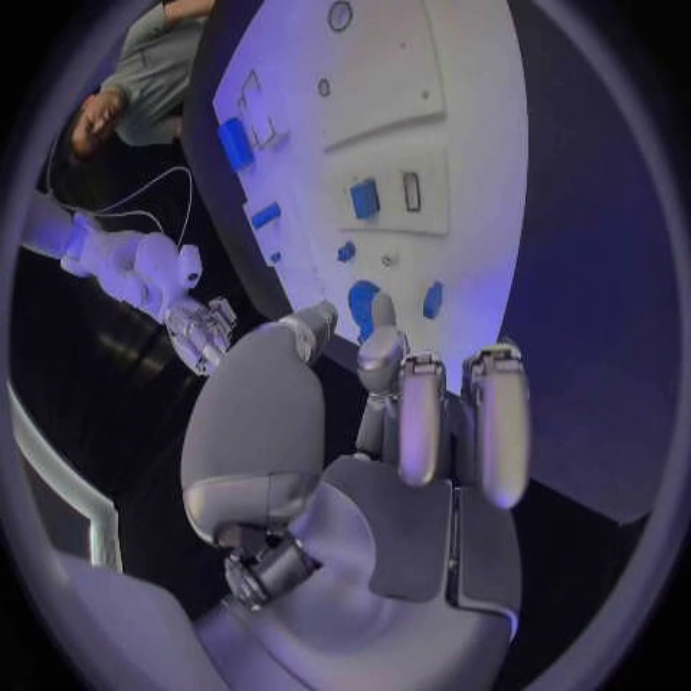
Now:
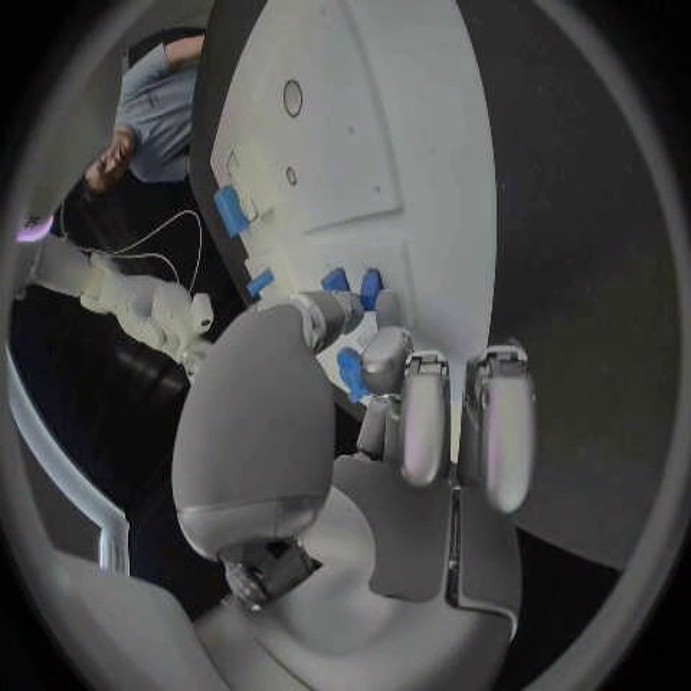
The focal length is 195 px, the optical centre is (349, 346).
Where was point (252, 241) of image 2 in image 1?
[257, 175]
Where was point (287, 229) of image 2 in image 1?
[304, 151]
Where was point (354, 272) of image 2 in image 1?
[387, 182]
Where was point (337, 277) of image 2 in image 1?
[365, 189]
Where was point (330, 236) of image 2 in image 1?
[359, 150]
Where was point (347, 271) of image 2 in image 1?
[378, 181]
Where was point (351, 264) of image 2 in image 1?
[385, 173]
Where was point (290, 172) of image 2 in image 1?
[323, 83]
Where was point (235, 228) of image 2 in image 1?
[238, 160]
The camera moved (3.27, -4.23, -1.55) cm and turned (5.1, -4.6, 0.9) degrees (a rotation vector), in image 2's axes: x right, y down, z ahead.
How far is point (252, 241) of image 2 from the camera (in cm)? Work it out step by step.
Same point in image 1: (257, 175)
Lens distortion: too large to triangulate
Depth by eye: about 27.2 cm
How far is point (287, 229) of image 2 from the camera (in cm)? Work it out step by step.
Same point in image 1: (304, 151)
Lens distortion: too large to triangulate
Depth by eye: about 18.9 cm
